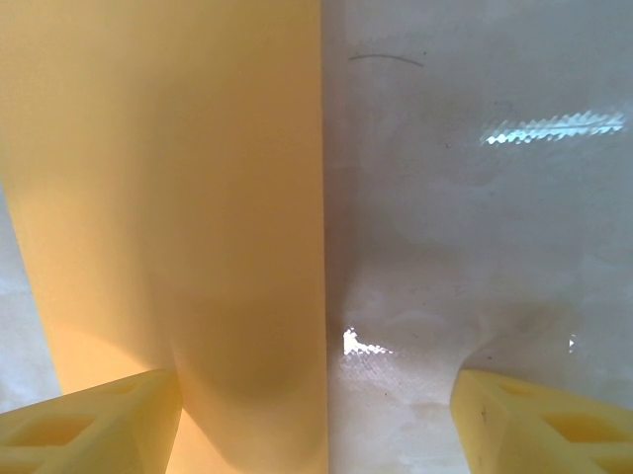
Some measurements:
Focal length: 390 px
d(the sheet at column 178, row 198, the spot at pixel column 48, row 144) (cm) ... 3.4
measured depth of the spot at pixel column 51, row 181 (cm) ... 9.0
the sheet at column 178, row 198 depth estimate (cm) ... 8.2
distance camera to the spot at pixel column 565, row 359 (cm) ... 8.3
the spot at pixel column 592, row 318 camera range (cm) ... 7.8
